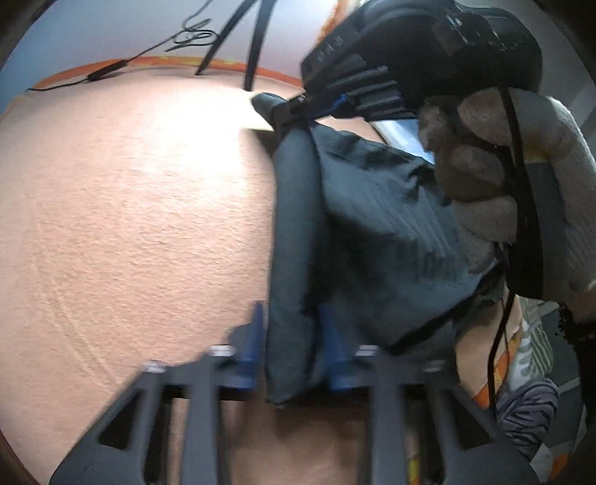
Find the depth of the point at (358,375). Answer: 67 mm
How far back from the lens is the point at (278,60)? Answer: 350 mm
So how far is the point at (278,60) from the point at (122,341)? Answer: 508 mm
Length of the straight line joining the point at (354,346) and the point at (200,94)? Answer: 302 mm
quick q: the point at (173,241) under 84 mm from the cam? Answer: no
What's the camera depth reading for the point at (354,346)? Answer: 81 mm
